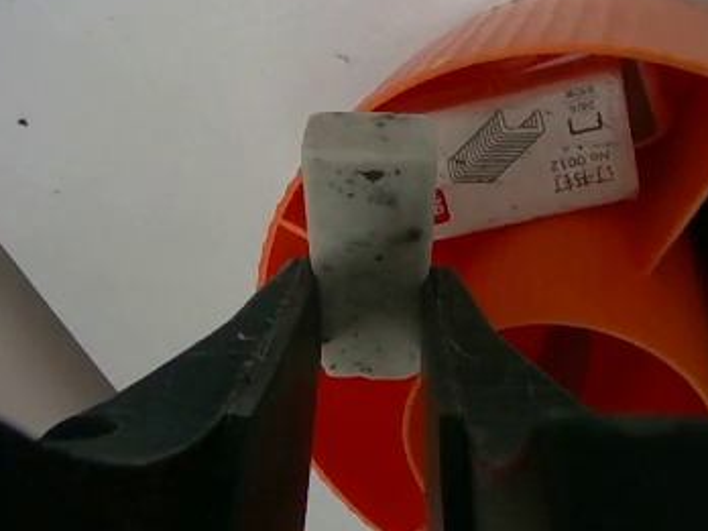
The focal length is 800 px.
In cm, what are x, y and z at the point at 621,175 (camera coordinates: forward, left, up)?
(16.9, -5.8, 1.9)

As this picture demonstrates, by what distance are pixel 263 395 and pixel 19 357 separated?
12.08 inches

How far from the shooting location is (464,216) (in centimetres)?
18.2

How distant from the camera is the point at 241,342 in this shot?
104 millimetres

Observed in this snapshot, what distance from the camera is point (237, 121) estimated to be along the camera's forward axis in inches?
11.04

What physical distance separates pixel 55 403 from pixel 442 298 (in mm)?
295

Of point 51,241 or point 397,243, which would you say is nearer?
point 397,243

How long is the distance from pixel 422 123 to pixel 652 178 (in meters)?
0.084

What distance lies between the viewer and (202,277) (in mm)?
320

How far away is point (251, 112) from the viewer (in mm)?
277

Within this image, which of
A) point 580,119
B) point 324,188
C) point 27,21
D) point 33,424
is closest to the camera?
point 324,188

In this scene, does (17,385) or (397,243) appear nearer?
(397,243)

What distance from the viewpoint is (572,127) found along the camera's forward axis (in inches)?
6.57

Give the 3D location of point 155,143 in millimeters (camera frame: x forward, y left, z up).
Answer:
(296, 73, 46)

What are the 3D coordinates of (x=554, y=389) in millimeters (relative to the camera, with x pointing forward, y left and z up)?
(89, -22, -14)

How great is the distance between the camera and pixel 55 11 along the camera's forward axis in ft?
0.925

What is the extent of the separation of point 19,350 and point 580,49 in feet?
0.999

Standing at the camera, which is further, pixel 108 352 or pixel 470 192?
pixel 108 352

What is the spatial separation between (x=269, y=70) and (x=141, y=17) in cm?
5.0

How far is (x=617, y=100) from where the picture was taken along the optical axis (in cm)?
16.2

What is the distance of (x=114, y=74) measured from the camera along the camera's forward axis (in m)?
0.287

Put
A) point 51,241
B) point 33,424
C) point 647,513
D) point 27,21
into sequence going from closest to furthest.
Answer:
point 647,513
point 27,21
point 51,241
point 33,424

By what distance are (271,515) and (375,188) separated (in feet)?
0.164
